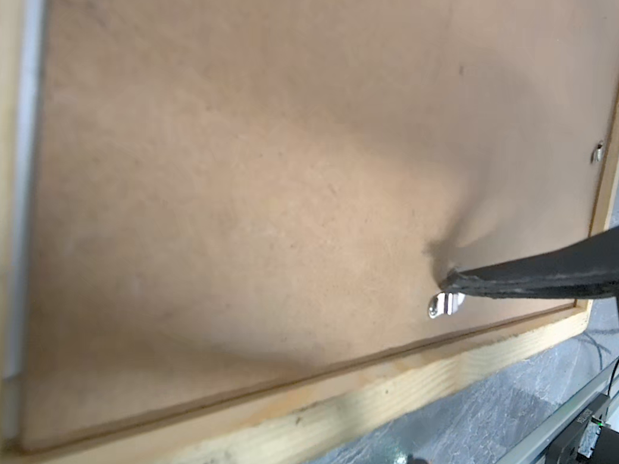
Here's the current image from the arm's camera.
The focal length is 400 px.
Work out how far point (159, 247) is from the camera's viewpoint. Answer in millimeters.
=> 73 millimeters
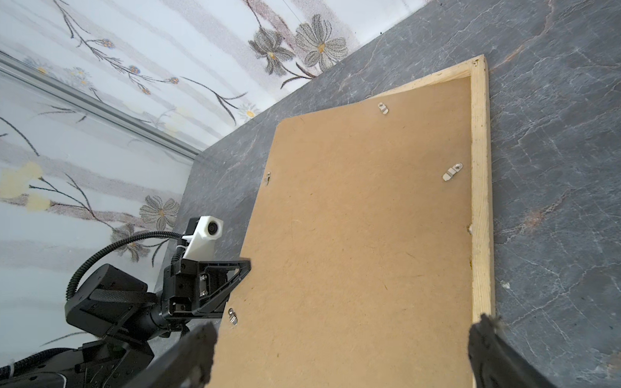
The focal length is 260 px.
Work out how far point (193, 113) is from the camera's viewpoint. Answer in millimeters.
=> 759 millimeters
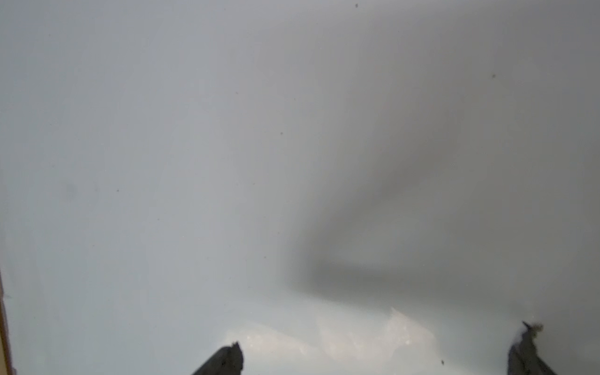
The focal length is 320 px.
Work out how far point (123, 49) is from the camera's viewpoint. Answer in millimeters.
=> 144 millimeters
